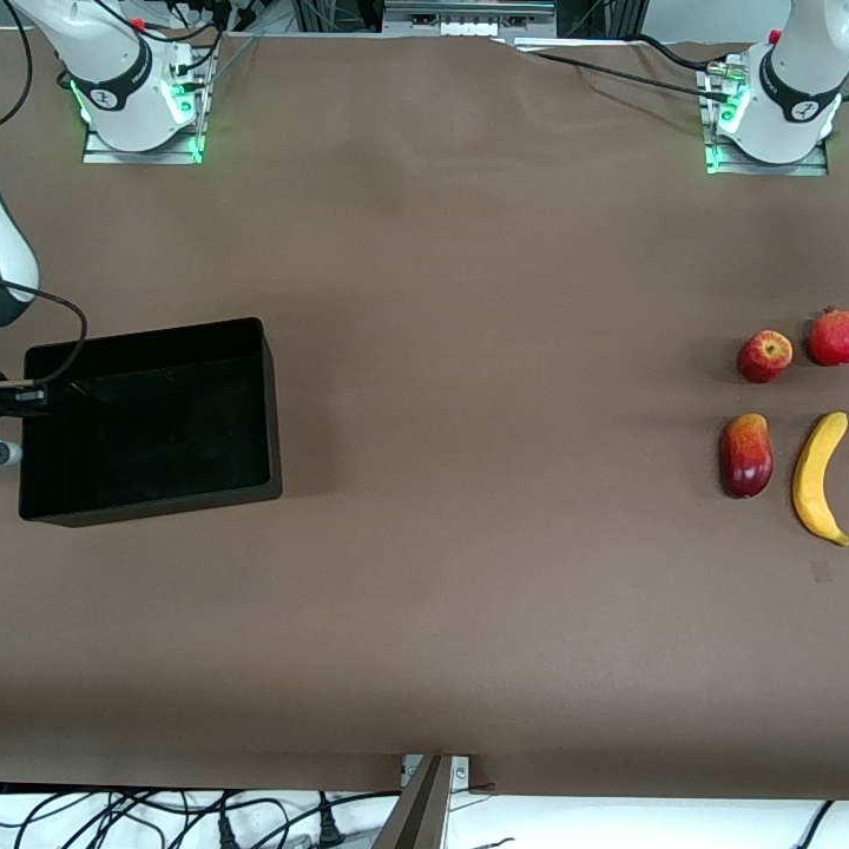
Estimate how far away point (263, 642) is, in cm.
101.5
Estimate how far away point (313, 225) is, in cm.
122.2
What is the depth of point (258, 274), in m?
1.192
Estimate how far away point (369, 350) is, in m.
1.153
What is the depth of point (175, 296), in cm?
118.4
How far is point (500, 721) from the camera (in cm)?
98.5
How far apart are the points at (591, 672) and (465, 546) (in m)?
0.232
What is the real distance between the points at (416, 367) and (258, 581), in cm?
37.9
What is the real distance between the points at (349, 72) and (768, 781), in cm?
123.7
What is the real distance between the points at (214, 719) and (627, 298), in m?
0.833
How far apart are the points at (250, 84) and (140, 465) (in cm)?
68.3
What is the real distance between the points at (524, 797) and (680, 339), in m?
0.678
